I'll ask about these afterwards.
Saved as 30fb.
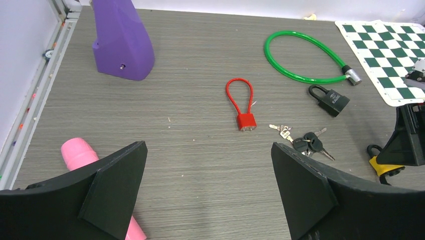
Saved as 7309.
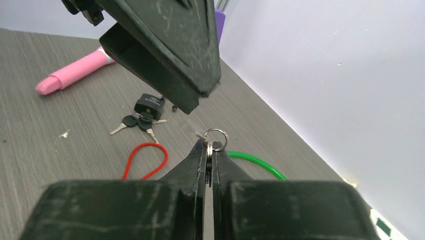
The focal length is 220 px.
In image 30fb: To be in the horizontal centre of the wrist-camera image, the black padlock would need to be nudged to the left.
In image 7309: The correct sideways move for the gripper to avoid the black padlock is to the right.
